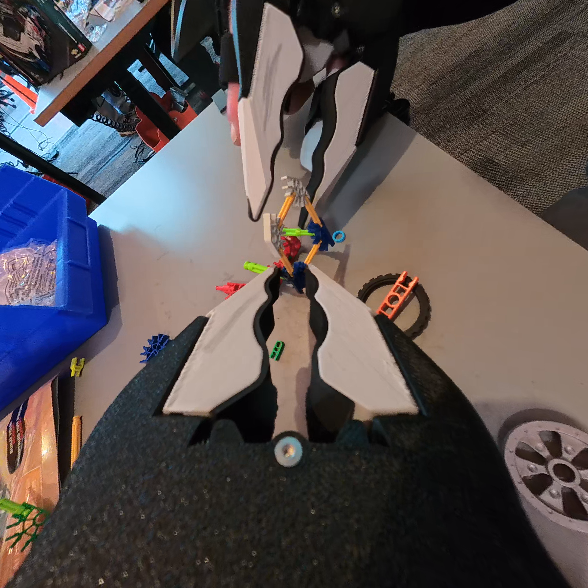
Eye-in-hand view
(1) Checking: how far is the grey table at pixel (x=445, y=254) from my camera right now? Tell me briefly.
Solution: About 15.8cm from the camera.
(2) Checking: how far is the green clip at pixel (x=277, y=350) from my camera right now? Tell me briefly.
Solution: About 18.3cm from the camera.
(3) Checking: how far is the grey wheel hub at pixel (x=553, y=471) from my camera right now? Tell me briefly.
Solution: About 10.7cm from the camera.
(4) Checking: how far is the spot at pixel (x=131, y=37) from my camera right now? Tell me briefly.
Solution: About 91.5cm from the camera.
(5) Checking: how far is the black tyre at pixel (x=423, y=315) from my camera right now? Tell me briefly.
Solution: About 14.5cm from the camera.
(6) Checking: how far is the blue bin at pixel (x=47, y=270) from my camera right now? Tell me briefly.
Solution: About 29.6cm from the camera.
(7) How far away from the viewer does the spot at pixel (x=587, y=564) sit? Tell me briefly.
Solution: I'd say 9.8cm.
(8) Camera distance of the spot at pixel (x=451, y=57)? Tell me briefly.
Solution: The camera is 107.9cm from the spot at pixel (x=451, y=57).
